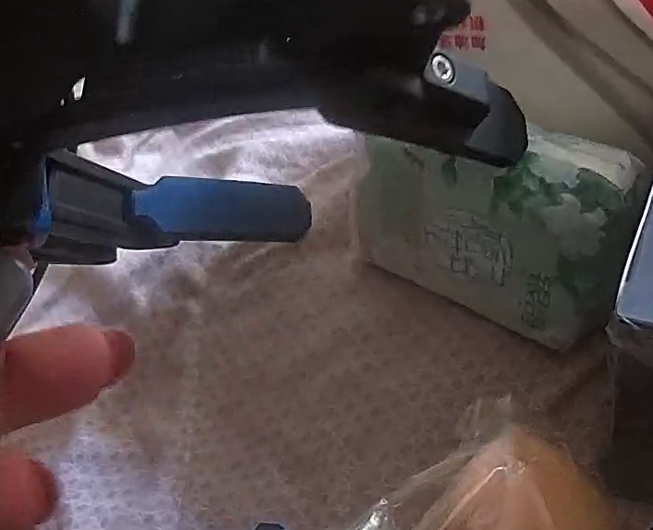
Query: If I'm looking through this camera, how far away is the green pack located at <502, 240>?
Result: ~12.9 cm
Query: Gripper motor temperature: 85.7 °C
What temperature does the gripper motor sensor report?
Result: The gripper motor sensor reports 85.7 °C.
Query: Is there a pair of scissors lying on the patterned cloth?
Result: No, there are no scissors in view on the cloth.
Query: How much distance separates the camera from the surface at <232, 523>?
Result: ~13.7 cm
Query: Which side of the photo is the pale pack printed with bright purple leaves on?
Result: The leaf-like print on the pale pack is green, not purple, and the pack is on the right side.
Query: Using depth, how far is the surface at <333, 168> from the green pack located at <502, 240>?
Result: ~9.9 cm
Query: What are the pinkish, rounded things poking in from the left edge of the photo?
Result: Fingertips of a person's hand
